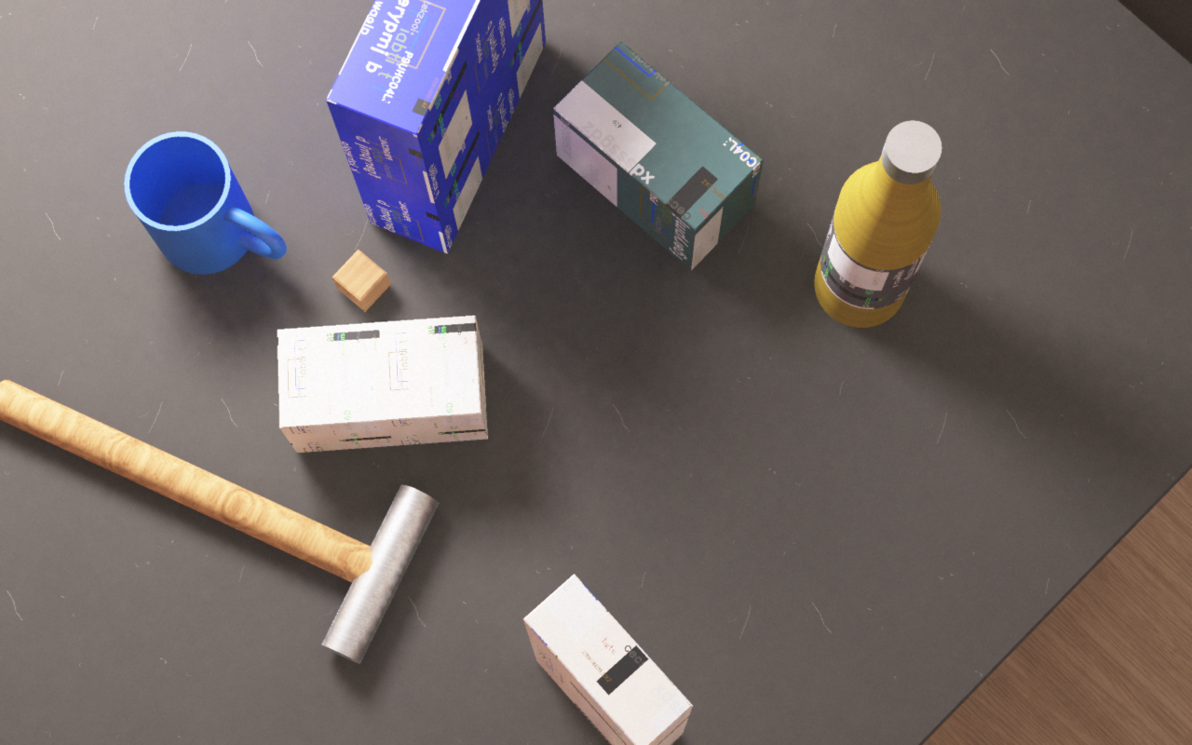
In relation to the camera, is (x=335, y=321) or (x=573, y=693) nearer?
(x=573, y=693)

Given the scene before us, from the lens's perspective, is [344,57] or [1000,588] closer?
[1000,588]

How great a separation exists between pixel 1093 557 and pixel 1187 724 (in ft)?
3.171

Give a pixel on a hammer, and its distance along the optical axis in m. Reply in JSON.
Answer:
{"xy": [247, 511], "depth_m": 1.170}

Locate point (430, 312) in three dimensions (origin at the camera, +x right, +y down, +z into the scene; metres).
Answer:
(-0.108, -0.039, 1.231)

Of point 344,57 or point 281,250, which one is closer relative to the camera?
point 281,250

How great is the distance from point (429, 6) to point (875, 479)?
0.406 metres

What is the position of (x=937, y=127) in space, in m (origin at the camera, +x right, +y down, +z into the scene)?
(0.228, -0.164, 1.263)

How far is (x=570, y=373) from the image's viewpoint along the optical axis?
3.998ft

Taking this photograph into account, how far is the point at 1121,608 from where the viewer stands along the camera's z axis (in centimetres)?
208.6

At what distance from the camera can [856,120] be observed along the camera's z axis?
1.264 meters

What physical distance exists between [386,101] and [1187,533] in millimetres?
1349

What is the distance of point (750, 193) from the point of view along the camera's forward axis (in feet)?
3.974

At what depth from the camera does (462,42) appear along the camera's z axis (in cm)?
106.8

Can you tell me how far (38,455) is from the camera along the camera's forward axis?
1207 millimetres

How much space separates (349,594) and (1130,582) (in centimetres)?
119.8

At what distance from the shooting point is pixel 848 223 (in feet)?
3.578

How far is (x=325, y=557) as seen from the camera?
45.80 inches
